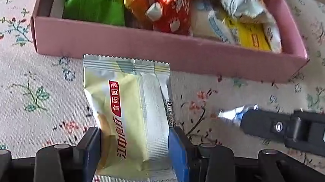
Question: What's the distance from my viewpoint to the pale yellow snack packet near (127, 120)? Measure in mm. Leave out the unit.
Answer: 160

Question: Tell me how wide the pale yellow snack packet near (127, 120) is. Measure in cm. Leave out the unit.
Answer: 4.2

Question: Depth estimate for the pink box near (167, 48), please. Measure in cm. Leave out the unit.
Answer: 21.7

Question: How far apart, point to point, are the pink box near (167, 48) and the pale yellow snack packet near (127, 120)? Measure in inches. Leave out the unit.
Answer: 3.1

